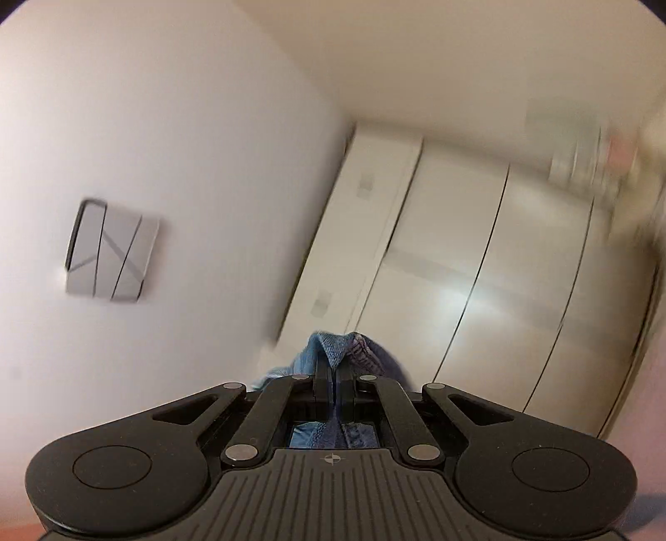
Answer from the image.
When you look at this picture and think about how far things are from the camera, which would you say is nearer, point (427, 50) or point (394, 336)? Point (427, 50) sits closer.
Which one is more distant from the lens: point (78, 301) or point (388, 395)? The farther one is point (78, 301).
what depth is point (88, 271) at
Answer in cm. It's about 109 centimetres away.
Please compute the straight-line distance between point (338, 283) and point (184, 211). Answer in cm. Straight line: 109 centimetres.
